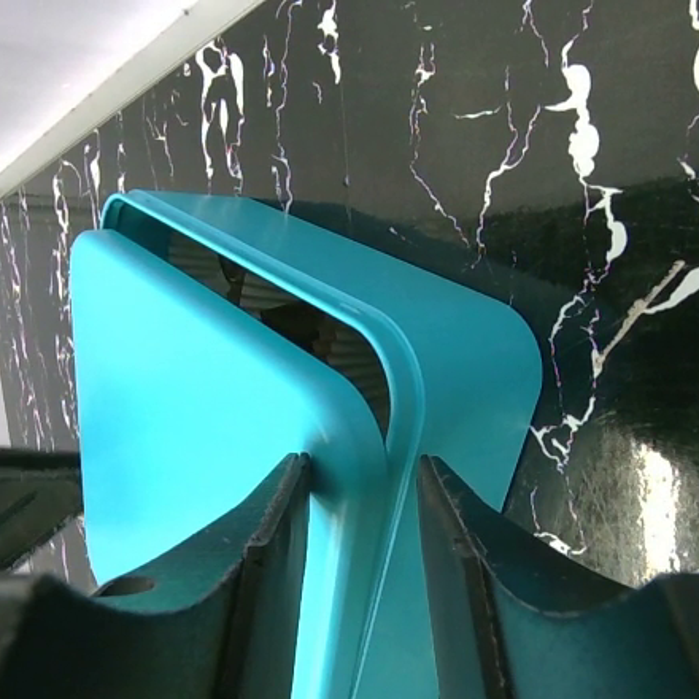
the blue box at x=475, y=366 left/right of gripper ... right
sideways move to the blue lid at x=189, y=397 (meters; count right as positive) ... -0.06
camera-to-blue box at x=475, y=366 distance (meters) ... 0.16
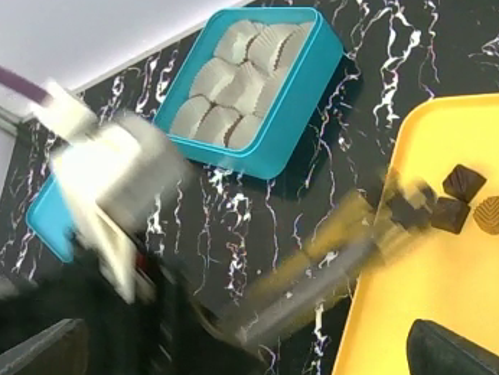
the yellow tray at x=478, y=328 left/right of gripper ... right
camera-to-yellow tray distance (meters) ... 0.44
